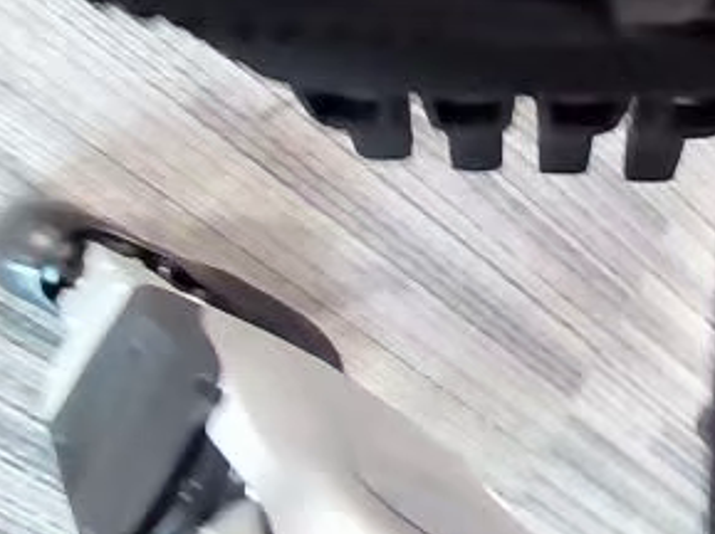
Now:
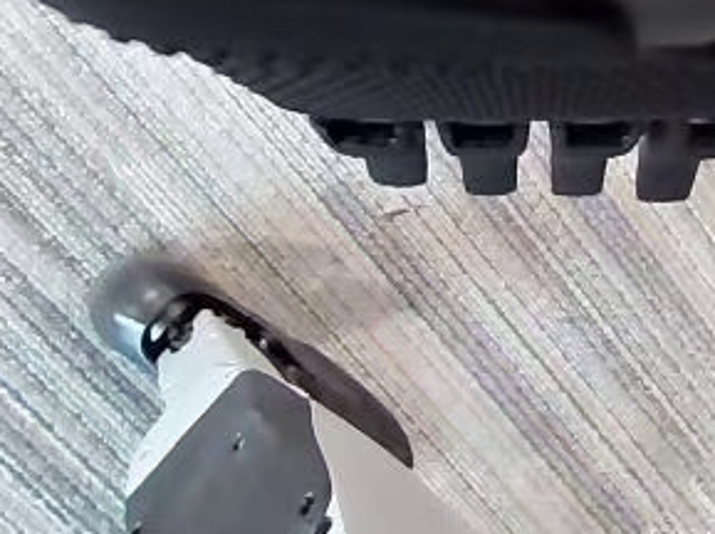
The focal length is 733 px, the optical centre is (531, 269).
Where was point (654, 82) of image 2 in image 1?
on the gripper
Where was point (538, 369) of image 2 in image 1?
[452, 241]
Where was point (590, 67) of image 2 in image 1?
on the gripper
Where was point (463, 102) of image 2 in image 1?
on the gripper
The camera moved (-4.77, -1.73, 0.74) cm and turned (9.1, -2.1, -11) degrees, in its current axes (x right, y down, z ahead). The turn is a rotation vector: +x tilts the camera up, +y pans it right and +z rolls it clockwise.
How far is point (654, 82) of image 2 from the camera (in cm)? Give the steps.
Same point in image 1: it moves with the camera, so can't triangulate
Depth by eye ≈ 6.2 cm
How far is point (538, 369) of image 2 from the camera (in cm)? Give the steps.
Same point in image 1: (452, 241)
Lens distortion: small
With the camera's turn undone = (452, 241) rotated by (-9.1, 2.1, 11) degrees = (474, 345)
Parallax in x = 474 - 538 = -64 px
Pixels from centre = 474 - 531 = -57 px
Depth = (focal length · move right - pixels from centre · move ahead) / parallax = (733 · (-4.77) - (-57) · 0.74) / (-64) = (-3496.41 - (-42.18)) / (-64) = -3454.23 / (-64) = 54.0 cm
